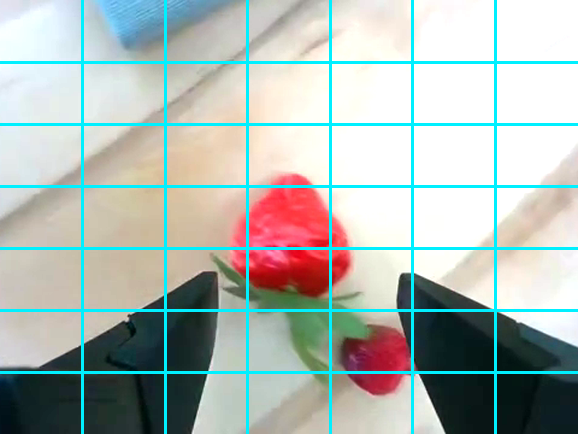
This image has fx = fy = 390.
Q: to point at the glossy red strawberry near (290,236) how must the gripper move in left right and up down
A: left: 0.2in and up: 0.7in
